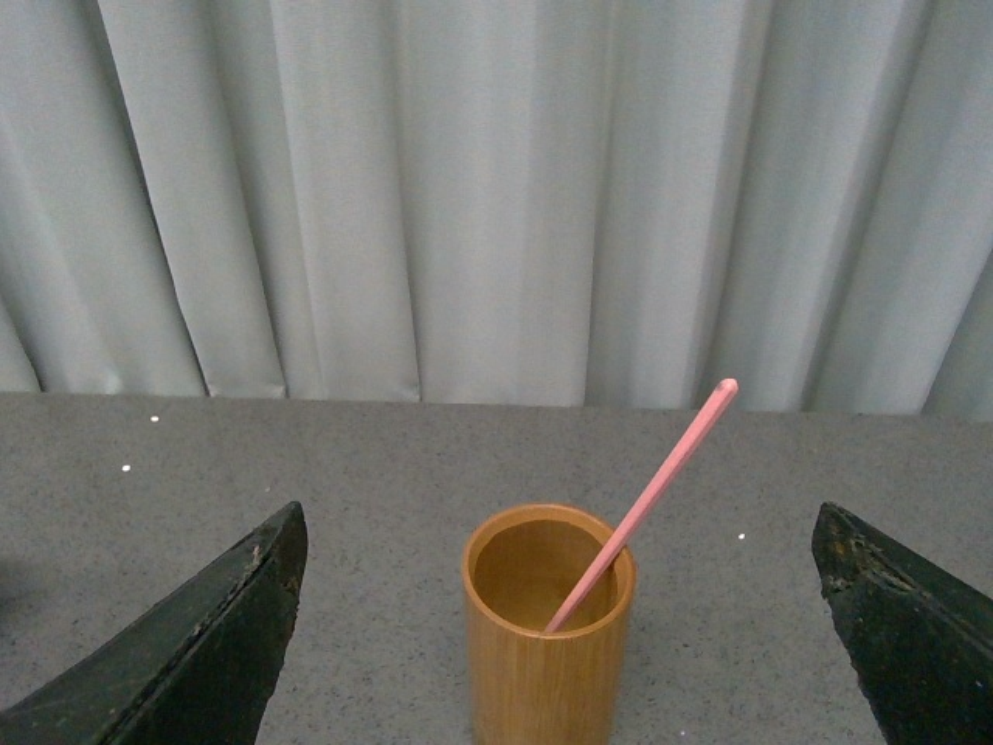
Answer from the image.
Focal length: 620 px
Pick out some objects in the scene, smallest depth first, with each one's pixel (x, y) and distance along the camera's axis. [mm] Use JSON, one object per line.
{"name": "orange cup", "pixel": [531, 686], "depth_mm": 276}
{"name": "gray curtain", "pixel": [632, 204], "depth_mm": 565}

